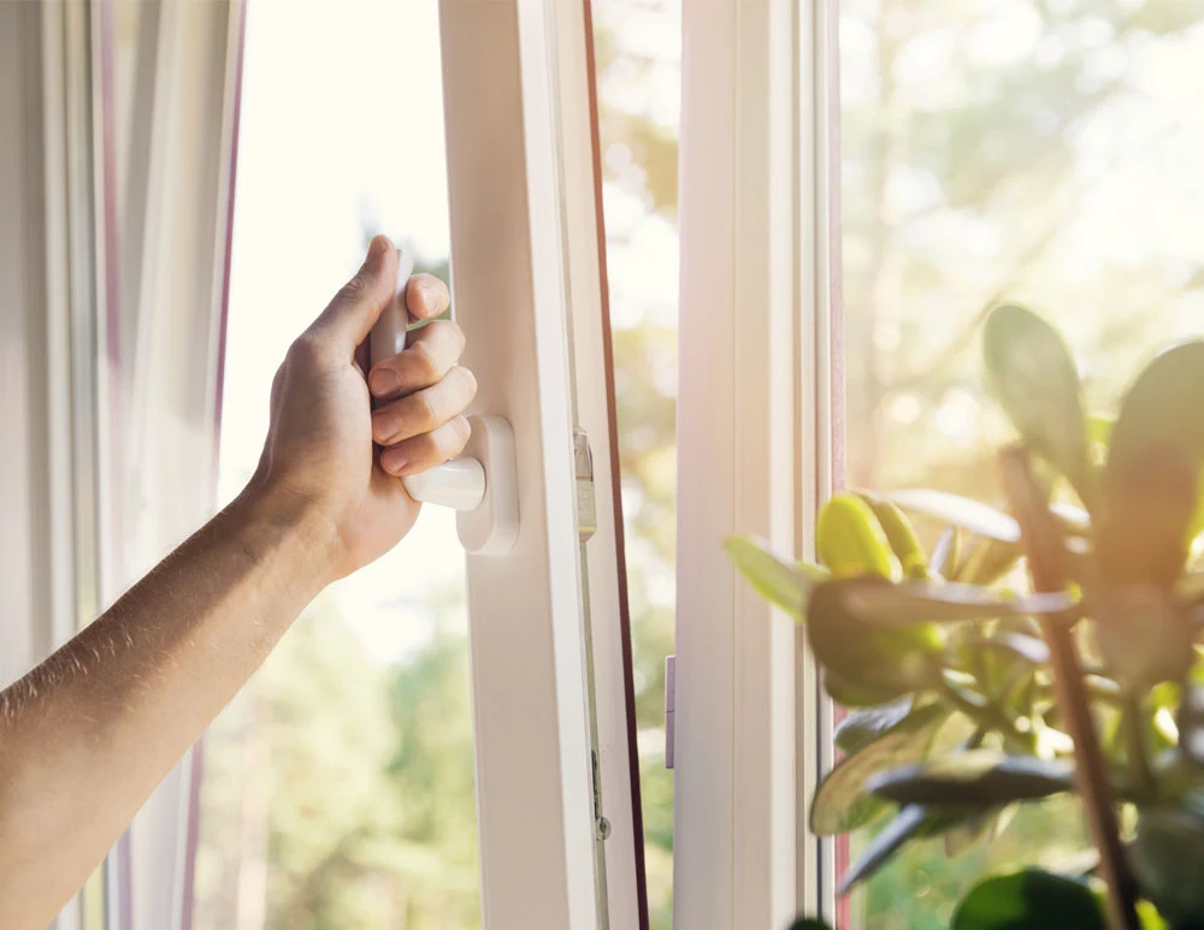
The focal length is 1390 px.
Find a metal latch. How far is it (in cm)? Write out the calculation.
Pixel: (670, 708)
Opposite edges: (668, 768), (671, 656)
Size in pixels = sqrt((671 - 668)^2 + (768 - 656)^2) = 112 px
Physical size: about 5.7 cm
Distance = focal length * physical size / size in pixels = 1390 * 5.7 / 112 = 70.7 cm
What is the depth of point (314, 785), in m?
0.926
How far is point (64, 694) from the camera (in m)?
0.622
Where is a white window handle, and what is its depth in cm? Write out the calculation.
Pixel: (477, 462)
Opposite edges: (397, 253), (503, 554)
Size in pixels = sqrt((503 - 397)^2 + (554 - 253)^2) = 319 px
Physical size: about 15.4 cm
Distance = focal length * physical size / size in pixels = 1390 * 15.4 / 319 = 67.1 cm
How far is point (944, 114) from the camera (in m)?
0.637
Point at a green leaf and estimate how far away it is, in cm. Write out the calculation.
Pixel: (942, 603)
Opposite edges: (845, 600), (1074, 605)
Size in pixels = sqrt((1074 - 845)^2 + (605 - 600)^2) = 229 px
Physical size: about 6.3 cm
Distance = focal length * physical size / size in pixels = 1390 * 6.3 / 229 = 38.2 cm
